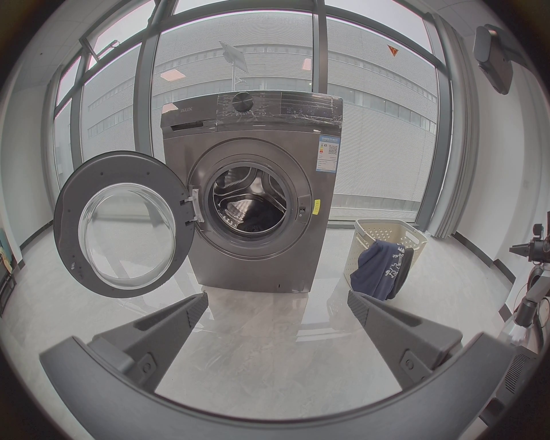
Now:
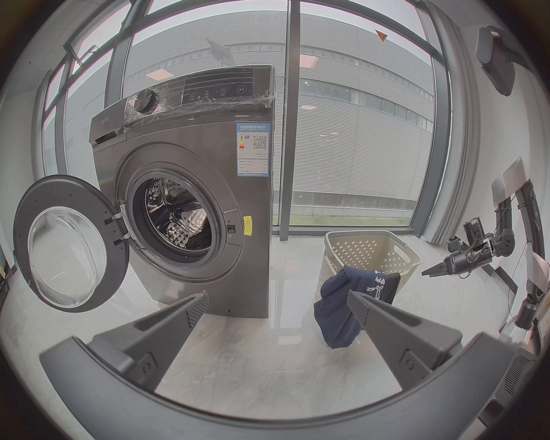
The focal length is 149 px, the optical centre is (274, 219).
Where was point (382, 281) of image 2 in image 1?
[403, 250]
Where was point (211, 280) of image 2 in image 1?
[273, 256]
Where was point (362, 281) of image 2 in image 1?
[390, 249]
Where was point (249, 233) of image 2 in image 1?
[316, 212]
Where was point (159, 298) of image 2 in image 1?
[206, 280]
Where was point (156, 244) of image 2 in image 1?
[220, 227]
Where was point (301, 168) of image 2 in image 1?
hidden
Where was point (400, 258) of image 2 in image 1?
[411, 240]
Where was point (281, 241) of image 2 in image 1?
hidden
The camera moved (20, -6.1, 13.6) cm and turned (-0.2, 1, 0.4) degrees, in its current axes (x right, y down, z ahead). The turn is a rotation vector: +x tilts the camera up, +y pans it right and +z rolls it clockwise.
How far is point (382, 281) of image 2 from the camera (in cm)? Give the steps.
In image 1: (403, 250)
Lens distortion: too large to triangulate
Depth by eye ≈ 36.0 cm
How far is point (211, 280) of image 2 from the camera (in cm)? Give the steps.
In image 1: (273, 256)
Lens distortion: too large to triangulate
Depth by eye ≈ 46.4 cm
